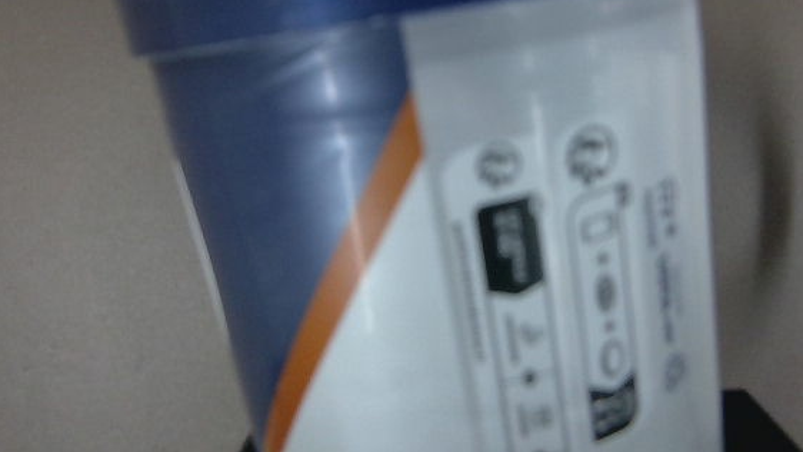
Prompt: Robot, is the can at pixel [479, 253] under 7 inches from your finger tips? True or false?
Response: true

